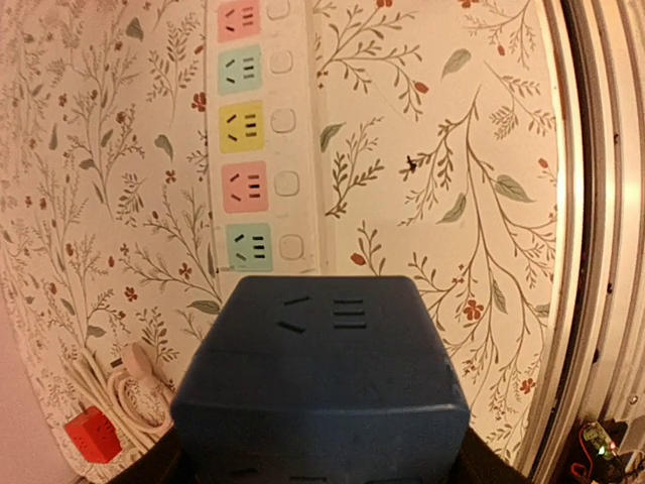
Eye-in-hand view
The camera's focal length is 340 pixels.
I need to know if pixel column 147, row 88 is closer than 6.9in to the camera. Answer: no
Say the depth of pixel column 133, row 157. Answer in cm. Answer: 28.0
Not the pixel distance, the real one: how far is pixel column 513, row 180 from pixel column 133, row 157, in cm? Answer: 31.7
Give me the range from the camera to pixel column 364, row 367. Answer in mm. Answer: 66
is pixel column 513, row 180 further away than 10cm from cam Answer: yes
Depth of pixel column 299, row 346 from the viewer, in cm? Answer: 7.4
